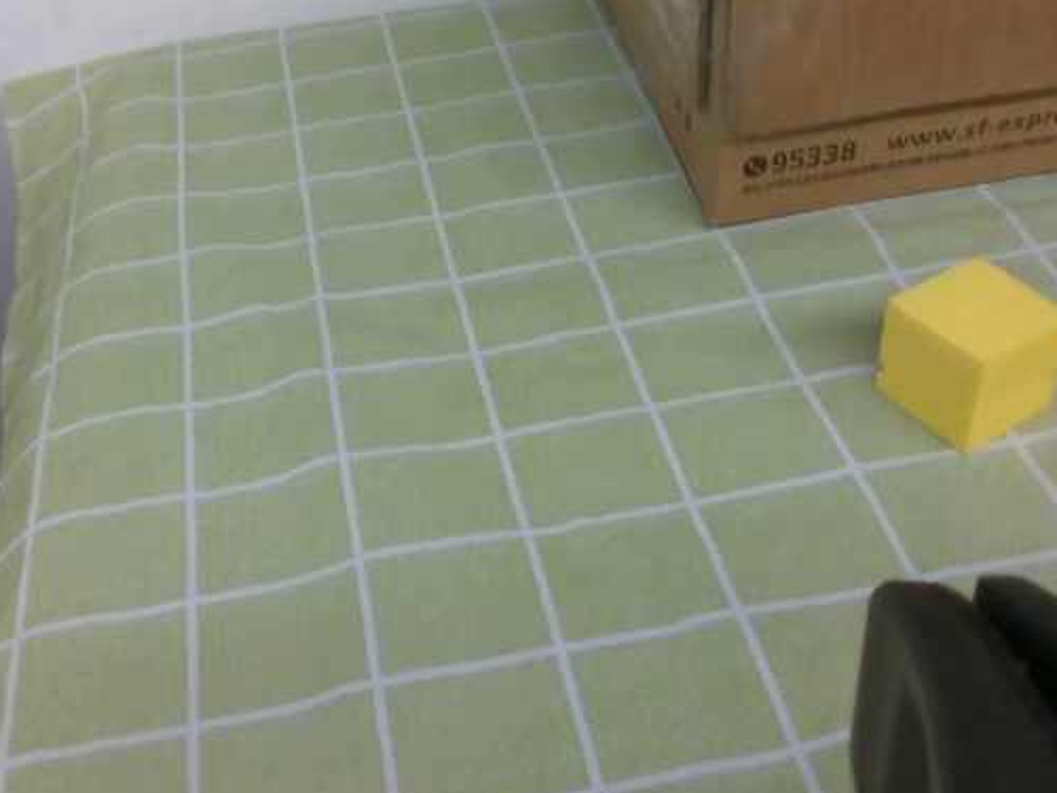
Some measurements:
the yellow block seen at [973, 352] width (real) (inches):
2.3
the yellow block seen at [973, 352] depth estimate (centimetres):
35.8
